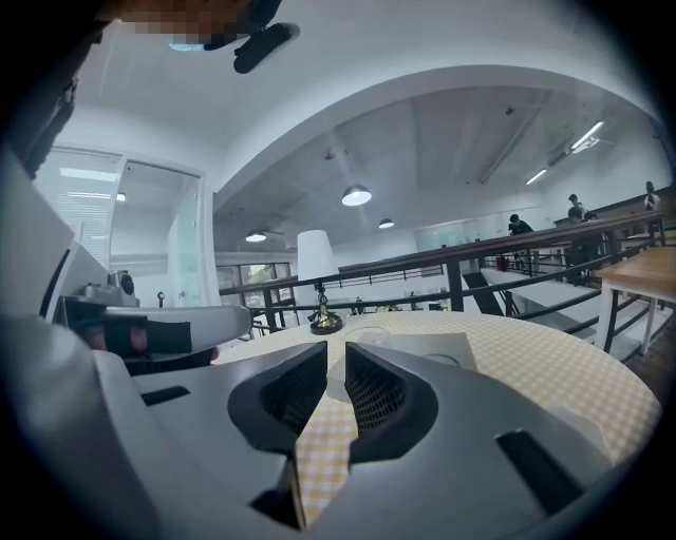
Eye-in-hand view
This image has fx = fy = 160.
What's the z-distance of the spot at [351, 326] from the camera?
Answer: ~0.584 m.
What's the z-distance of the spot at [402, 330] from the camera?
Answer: ~0.475 m.
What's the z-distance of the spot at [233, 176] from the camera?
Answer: ~1.304 m.
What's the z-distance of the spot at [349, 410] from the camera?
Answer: ~0.199 m.
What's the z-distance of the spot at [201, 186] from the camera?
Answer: ~1.303 m.
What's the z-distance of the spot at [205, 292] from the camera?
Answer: ~1.269 m.
